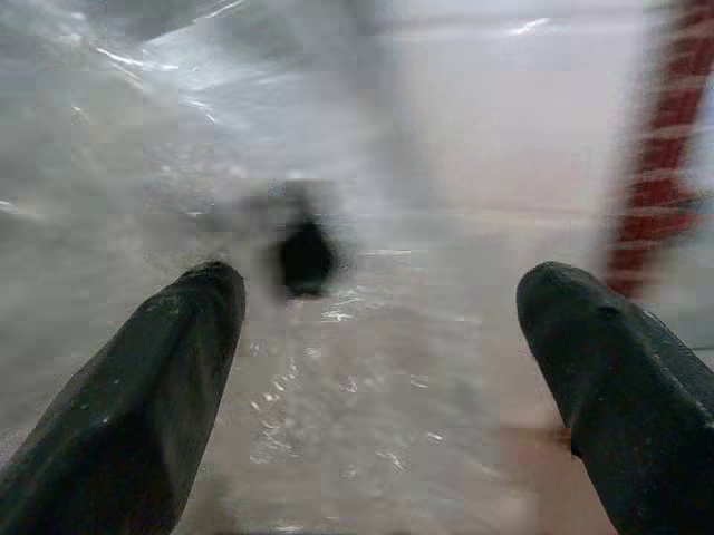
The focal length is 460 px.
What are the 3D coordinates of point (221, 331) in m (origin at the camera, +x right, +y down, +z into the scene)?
(-0.025, 0.012, 0.086)

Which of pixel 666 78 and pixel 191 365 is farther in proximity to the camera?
pixel 666 78

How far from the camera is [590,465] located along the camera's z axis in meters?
0.076

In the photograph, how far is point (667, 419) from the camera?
0.061 meters

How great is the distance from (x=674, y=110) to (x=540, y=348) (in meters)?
0.508

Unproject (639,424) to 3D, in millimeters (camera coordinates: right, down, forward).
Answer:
(41, 23, 66)

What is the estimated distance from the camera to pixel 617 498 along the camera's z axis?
0.070 meters

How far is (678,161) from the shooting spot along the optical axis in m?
0.502

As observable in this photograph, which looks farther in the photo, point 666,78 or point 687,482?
point 666,78

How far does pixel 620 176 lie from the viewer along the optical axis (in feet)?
1.751

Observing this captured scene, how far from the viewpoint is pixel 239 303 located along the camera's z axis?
0.099 m

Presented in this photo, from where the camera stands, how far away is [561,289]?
0.297ft

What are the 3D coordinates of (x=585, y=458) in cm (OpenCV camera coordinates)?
(3.9, 3.3, 7.8)

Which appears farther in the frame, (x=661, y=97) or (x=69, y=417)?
(x=661, y=97)

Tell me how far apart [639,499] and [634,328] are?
2.5cm

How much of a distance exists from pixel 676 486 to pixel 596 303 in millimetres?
30

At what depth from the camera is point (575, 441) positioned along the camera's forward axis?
3.16 inches

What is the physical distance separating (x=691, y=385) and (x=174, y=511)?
0.255ft

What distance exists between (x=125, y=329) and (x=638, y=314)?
83 millimetres

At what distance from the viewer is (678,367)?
2.54 inches
